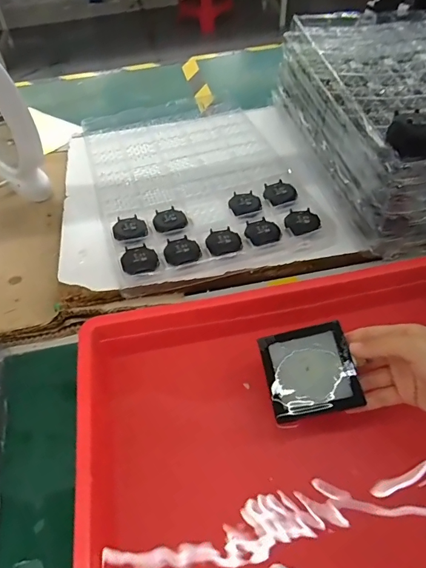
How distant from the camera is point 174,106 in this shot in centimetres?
78.4

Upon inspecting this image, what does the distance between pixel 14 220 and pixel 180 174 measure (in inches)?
11.17

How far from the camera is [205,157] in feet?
2.295

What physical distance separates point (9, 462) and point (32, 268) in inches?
10.46

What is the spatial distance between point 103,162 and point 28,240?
189mm

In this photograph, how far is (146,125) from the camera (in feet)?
2.554

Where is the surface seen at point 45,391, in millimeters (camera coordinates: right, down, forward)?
(-203, 130, 494)

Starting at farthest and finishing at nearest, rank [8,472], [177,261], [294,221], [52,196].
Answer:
[52,196], [294,221], [177,261], [8,472]

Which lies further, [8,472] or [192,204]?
[192,204]

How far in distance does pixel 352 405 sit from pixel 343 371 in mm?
30

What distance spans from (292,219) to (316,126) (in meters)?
0.166

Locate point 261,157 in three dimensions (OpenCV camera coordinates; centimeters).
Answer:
(8.2, -21.7, 70.2)

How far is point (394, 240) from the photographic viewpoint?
0.521 meters

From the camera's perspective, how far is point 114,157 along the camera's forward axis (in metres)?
0.714

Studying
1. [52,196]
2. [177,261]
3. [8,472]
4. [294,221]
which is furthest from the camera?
[52,196]

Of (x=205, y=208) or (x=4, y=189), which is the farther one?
(x=4, y=189)

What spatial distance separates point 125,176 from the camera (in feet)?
2.233

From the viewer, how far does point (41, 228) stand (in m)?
0.642

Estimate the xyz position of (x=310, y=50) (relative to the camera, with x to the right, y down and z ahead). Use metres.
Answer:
(0.154, -0.371, 0.650)

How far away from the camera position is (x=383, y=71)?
64.9 cm

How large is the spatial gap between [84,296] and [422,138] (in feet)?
1.418

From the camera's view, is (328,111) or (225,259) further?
(328,111)

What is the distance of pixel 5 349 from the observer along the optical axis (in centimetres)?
50.0
